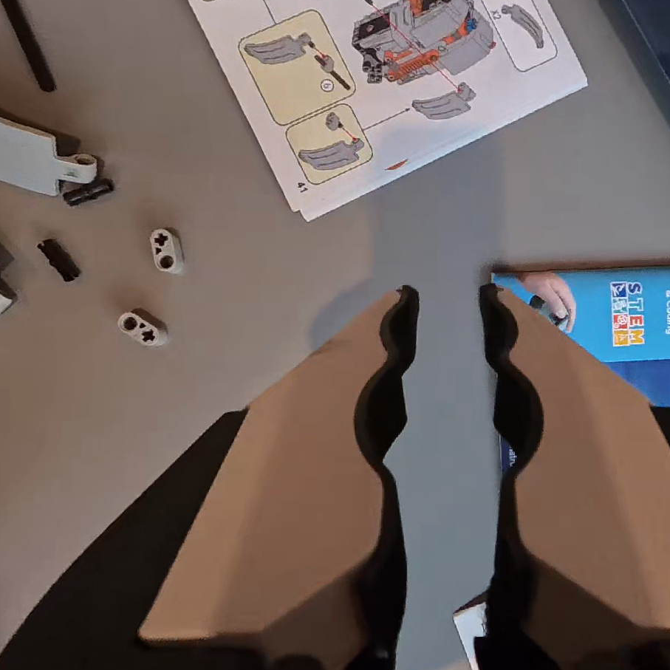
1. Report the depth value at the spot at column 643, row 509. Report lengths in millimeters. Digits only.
70
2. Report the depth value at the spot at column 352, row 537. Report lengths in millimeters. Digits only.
75
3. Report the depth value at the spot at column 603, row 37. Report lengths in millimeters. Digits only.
221
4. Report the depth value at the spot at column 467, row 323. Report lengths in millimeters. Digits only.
224
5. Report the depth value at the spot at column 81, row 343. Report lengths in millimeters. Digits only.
243
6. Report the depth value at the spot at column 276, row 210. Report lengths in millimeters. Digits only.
236
